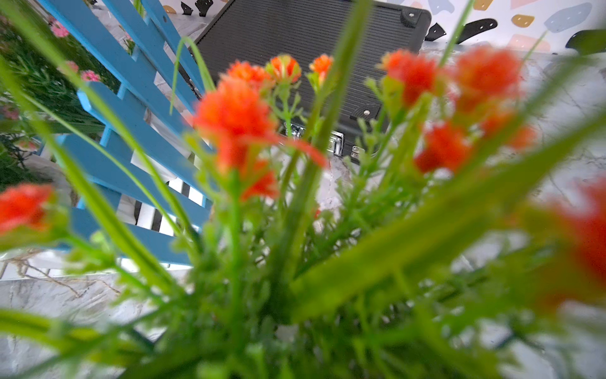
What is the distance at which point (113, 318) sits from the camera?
24.1cm

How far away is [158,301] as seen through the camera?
68mm

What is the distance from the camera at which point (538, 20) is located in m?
0.295

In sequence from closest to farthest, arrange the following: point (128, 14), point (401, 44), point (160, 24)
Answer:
point (128, 14)
point (160, 24)
point (401, 44)

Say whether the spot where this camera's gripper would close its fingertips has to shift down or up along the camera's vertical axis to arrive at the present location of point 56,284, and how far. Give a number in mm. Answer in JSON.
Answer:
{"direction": "down", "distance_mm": 62}

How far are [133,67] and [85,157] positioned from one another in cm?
7.8

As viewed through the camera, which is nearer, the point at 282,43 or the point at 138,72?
the point at 138,72

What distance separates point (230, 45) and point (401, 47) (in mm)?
222

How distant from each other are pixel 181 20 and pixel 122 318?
0.502 metres

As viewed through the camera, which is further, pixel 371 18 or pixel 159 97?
pixel 371 18

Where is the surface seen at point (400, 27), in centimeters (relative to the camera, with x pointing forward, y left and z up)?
(26.8, -12.9, 19.0)

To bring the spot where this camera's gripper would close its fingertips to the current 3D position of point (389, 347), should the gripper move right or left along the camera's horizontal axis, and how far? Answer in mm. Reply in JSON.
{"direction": "right", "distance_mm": 25}

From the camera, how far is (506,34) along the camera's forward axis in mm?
319

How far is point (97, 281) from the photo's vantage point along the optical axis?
10.20 inches

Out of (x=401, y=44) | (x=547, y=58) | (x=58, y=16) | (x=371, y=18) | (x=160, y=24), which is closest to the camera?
(x=58, y=16)

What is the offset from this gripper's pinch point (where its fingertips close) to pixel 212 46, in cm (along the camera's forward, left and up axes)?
(20.0, 12.0, 23.4)

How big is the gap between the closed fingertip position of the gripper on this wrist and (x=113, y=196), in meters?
0.144

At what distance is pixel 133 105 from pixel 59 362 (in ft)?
0.551

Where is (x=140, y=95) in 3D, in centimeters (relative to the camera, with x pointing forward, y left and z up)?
(16.6, 12.4, 6.7)

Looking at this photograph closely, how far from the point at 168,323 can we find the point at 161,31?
237 millimetres

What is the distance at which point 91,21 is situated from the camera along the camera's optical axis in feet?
0.440

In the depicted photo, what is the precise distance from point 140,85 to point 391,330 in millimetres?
216

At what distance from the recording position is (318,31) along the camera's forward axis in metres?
0.281

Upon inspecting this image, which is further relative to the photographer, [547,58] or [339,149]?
[547,58]

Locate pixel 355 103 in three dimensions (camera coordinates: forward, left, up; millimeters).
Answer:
(231, -62, 86)

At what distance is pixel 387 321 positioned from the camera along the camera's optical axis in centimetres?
6.2

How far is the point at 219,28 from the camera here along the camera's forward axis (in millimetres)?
309
